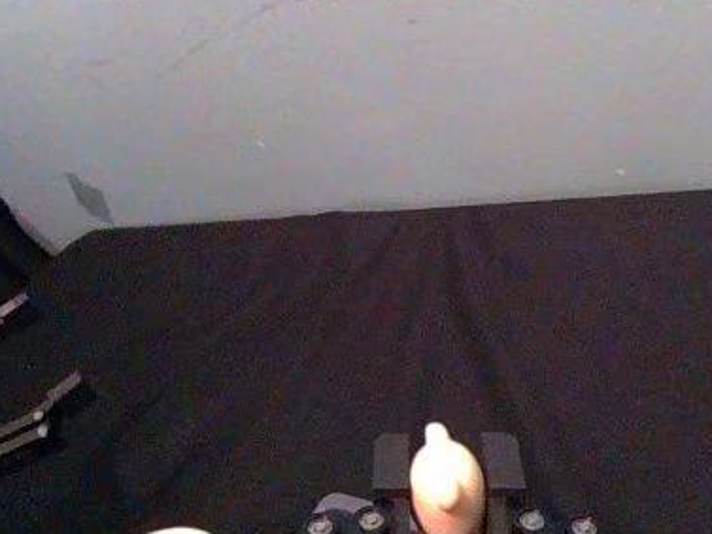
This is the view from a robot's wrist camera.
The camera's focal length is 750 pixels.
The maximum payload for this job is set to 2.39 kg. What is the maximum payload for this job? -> The maximum payload is 2.39 kg.
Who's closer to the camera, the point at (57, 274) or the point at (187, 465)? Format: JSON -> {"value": "point at (187, 465)"}
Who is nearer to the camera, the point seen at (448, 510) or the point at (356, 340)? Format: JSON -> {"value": "point seen at (448, 510)"}
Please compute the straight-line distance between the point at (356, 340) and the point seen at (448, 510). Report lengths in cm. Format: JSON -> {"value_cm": 33.6}
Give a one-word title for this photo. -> Gripper
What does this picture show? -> A gripper holds a pale, rounded object with a small knob on top over a black cloth, with a plain grey surface behind it.
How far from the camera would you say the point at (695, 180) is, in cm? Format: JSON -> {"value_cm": 41.2}
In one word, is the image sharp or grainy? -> Grainy
